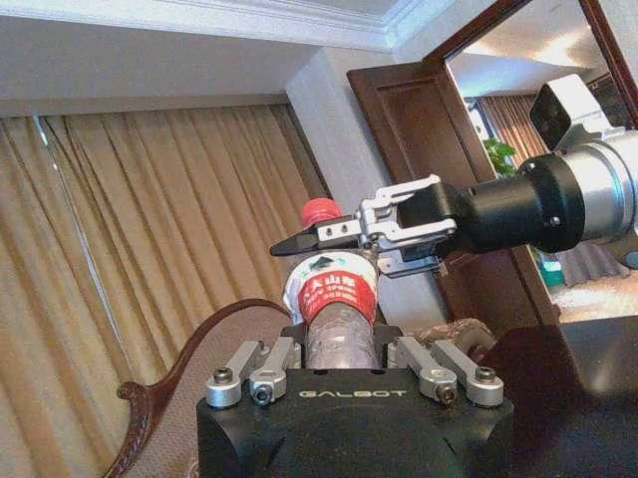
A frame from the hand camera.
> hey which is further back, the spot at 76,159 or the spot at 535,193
spot at 76,159
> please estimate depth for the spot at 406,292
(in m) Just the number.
2.37
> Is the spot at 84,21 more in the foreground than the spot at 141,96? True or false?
True
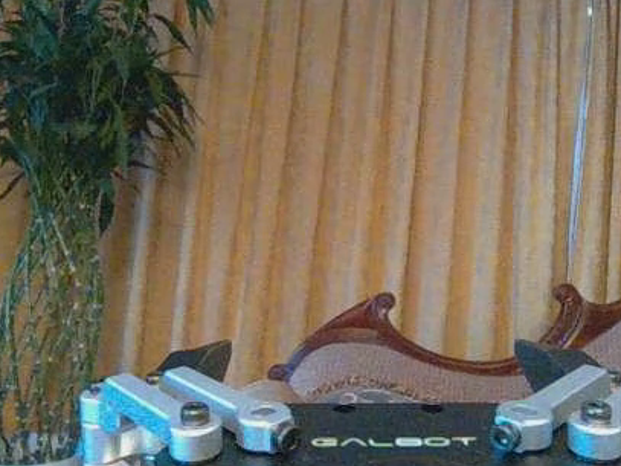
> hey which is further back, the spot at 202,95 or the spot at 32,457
spot at 202,95
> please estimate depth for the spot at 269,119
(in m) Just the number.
2.51
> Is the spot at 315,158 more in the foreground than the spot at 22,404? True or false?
False
